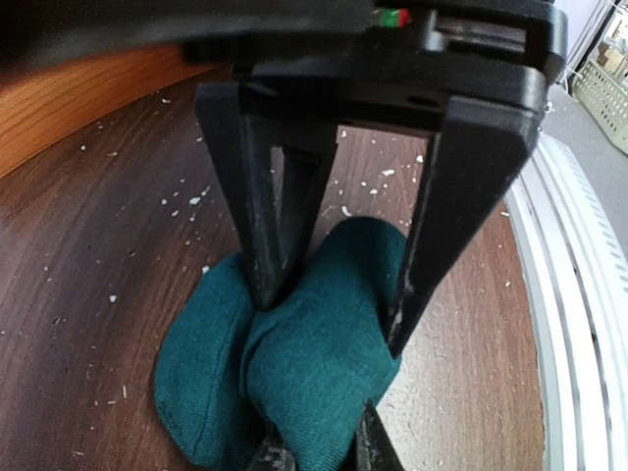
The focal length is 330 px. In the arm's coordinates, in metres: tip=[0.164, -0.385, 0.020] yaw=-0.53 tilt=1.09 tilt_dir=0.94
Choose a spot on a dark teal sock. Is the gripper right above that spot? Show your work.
Dark teal sock: pixel (317, 357)
Going straight down, the gripper lands at: (326, 413)
Offset right in the picture ≈ -0.006 m
Offset up in the picture ≈ 0.012 m
Picture right, in the arm's axes = (cos(yaw), sin(yaw)) = (cos(-0.53), sin(-0.53)) = (0.863, -0.506)
Picture up, in the arm's axes = (-sin(yaw), cos(yaw)) = (0.506, 0.863)
Move = offset right × picture right + offset up × picture up = -0.006 × (0.863, -0.506) + 0.012 × (0.506, 0.863) = (0.001, 0.013) m
Goal = tip + move = (0.164, -0.385) + (0.001, 0.013) = (0.165, -0.372) m
Distance to move = √(0.001² + 0.013²) = 0.013 m
Lined up (within 0.02 m)? 0.013 < 0.02, so yes
